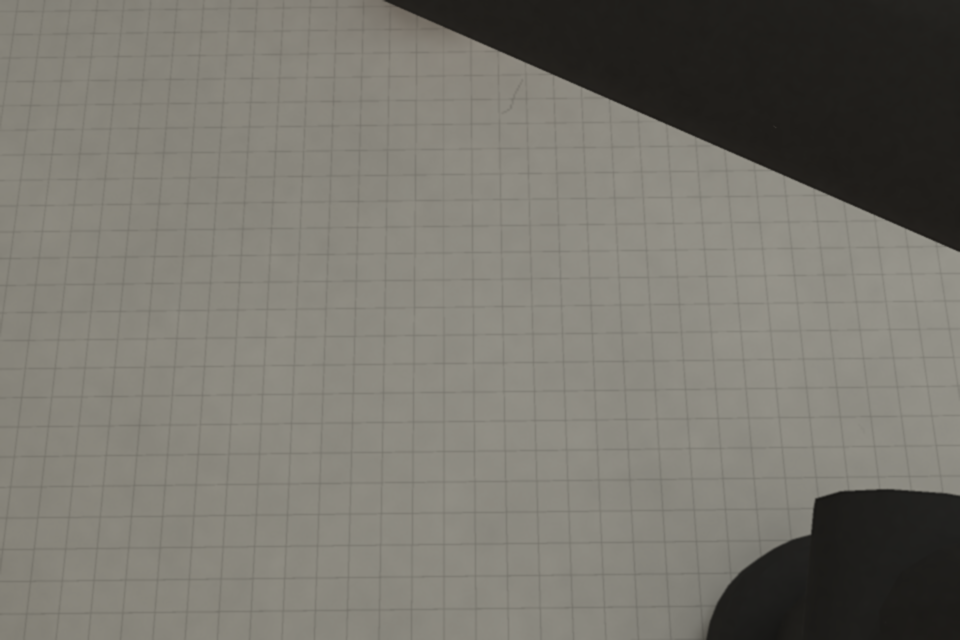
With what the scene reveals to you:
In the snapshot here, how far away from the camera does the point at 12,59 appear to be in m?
0.520

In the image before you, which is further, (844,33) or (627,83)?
(627,83)

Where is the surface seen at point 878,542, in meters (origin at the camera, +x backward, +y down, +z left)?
(-0.316, 0.060, -0.108)

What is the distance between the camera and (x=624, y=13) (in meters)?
0.150

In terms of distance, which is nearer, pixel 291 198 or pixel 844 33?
pixel 844 33

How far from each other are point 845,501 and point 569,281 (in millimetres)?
180

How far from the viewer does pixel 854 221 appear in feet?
1.608

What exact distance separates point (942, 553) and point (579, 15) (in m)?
0.207

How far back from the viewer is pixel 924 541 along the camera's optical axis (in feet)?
1.017

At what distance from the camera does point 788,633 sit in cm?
38.5

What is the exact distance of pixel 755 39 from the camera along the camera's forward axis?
5.58 inches

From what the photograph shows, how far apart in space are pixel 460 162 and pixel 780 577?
0.705 feet

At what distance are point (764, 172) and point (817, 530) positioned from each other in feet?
0.667

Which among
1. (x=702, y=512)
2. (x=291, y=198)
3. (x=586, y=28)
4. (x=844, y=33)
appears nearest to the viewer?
(x=844, y=33)

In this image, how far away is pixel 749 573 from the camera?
41.1 centimetres

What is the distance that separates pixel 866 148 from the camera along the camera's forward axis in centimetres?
14.2

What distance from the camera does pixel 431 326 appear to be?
0.476 m

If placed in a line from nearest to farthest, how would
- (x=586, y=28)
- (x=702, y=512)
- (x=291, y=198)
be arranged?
1. (x=586, y=28)
2. (x=702, y=512)
3. (x=291, y=198)

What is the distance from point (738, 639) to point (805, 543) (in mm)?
42

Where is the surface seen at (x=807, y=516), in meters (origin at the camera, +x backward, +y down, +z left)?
(-0.449, 0.075, -0.126)

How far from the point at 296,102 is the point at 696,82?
1.252 feet

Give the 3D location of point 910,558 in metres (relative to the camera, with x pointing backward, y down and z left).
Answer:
(-0.310, 0.063, -0.114)

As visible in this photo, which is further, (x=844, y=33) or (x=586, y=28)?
(x=586, y=28)
